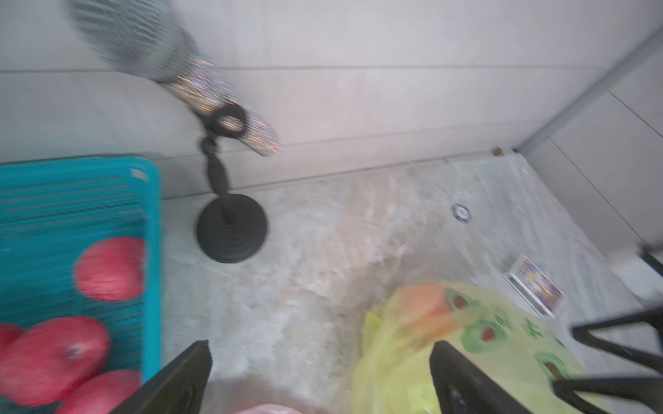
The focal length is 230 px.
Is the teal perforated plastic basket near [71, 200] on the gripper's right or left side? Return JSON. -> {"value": "left"}
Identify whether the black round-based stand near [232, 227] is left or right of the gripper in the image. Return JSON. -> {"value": "left"}
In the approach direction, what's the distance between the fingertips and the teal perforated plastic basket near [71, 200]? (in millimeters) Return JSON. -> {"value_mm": 206}
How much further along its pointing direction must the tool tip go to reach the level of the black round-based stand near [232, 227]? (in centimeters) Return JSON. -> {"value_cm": 25.0}
